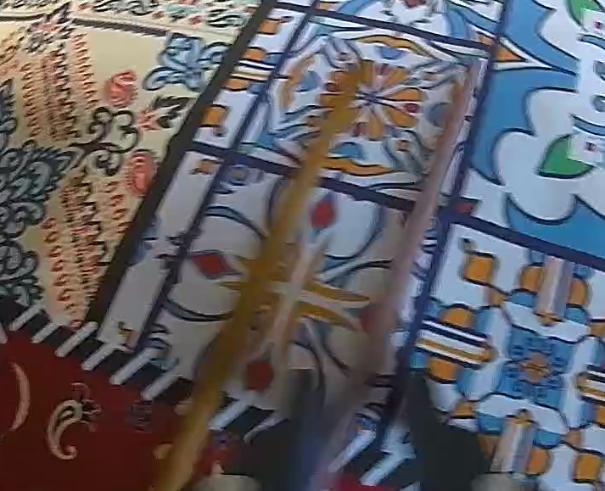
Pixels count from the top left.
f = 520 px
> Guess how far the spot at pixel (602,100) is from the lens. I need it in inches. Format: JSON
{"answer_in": 5.9}
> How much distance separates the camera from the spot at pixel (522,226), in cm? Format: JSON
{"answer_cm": 13.6}
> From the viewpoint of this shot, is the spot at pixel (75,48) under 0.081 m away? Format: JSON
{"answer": false}
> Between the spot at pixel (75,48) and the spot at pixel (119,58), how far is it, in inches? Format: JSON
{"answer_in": 1.0}
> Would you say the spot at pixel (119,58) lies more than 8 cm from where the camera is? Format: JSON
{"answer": true}
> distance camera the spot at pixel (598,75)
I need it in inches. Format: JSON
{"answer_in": 6.0}
